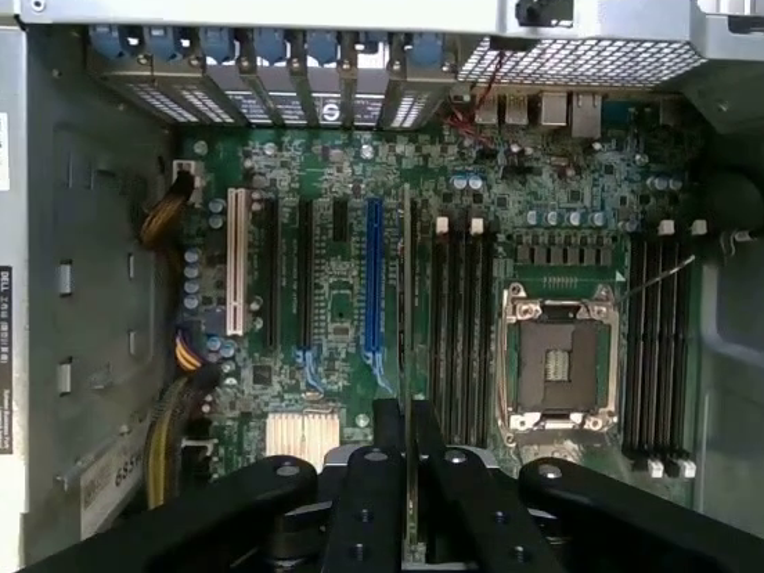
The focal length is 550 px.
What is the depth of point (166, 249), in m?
0.314
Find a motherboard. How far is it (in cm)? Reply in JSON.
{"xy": [468, 269], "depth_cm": 33.2}
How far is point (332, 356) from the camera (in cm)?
33.5
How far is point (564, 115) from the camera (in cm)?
30.6
